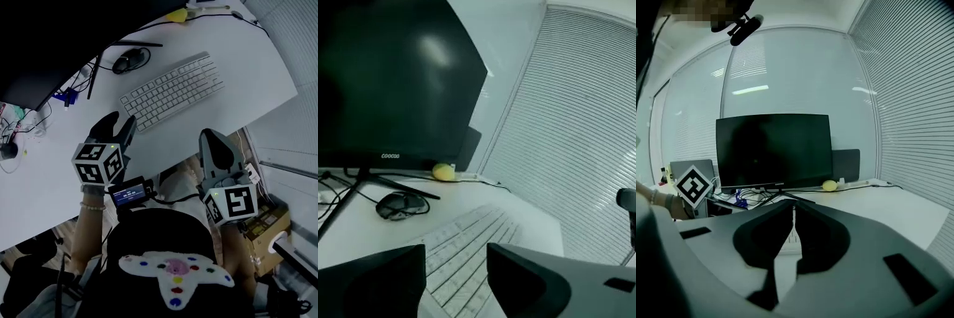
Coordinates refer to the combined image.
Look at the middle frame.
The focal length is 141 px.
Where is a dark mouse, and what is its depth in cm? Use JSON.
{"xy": [403, 204], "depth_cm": 27.3}
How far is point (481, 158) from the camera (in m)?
0.97
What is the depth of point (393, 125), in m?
0.25
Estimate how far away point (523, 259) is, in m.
0.06
